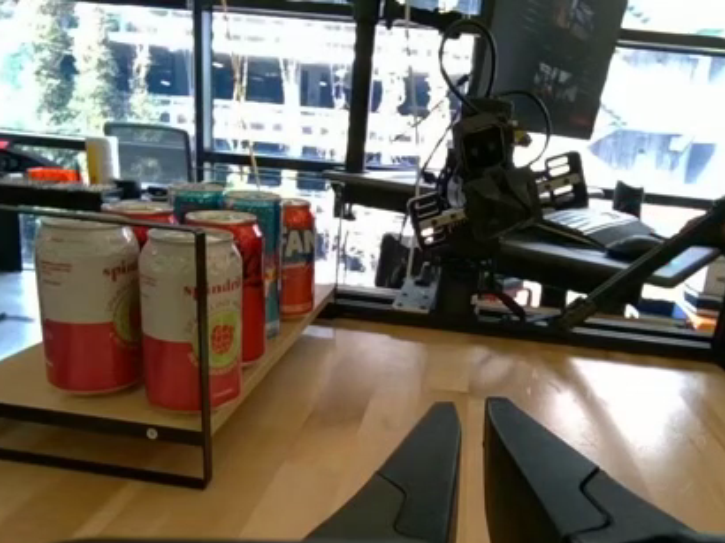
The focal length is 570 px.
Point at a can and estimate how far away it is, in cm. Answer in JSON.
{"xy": [87, 250], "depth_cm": 36.8}
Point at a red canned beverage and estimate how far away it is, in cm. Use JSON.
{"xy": [299, 239], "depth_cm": 57.8}
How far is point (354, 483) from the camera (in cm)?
41.8
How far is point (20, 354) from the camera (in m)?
0.453
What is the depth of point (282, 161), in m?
3.330
